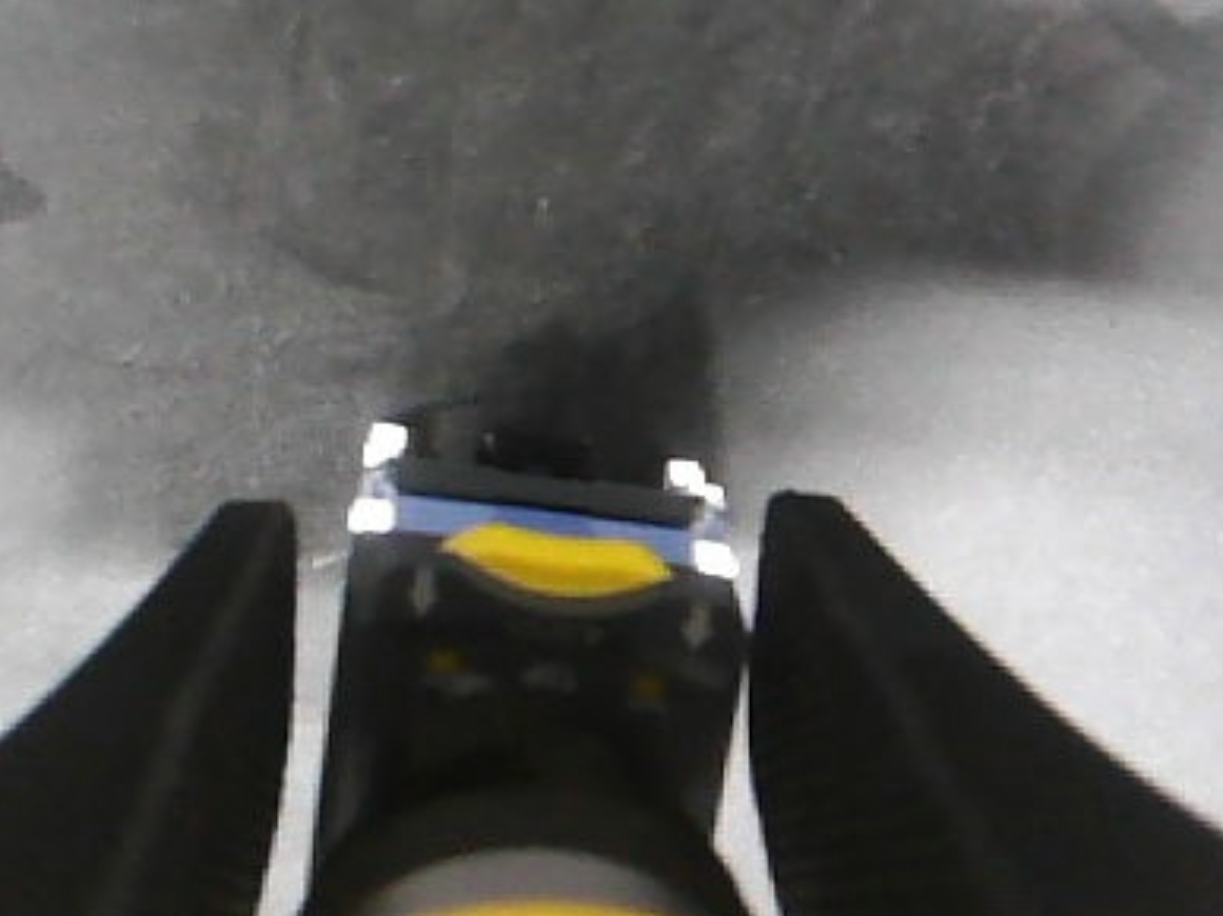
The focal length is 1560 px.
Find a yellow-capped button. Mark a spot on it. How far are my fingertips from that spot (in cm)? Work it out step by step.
Where the fingertips would meet: at (525, 619), depth ≈ 12.0 cm
Yellow-capped button: at (538, 560), depth ≈ 10.7 cm
Forward = object depth − fingertip depth = 10.7 − 12.0 = -1.3 cm
Right of the fingertips ≈ 0.1 cm
Down from the fingertips ≈ -0.7 cm
Straight-line distance = √(forward² + right² + down²) = √((-1.3)² + 0.1² + (-0.7)²) = 1.5 cm
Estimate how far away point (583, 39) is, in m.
0.136
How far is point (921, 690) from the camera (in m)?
0.089
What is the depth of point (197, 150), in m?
0.137
